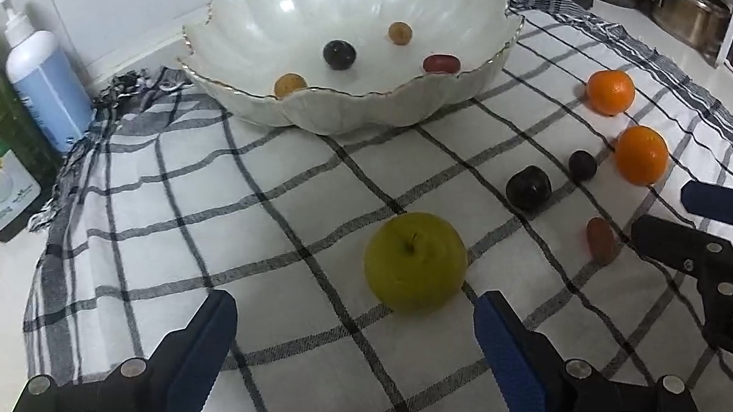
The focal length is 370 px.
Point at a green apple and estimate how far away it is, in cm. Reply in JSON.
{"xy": [416, 256], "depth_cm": 15.3}
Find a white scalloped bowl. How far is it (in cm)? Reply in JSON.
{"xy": [264, 33], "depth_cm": 33.9}
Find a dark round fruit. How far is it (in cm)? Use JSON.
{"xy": [529, 189], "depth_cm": 19.7}
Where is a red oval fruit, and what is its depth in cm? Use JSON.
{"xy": [439, 63], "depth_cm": 28.1}
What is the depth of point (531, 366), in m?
0.072
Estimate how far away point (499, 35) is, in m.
0.258
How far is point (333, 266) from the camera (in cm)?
19.8
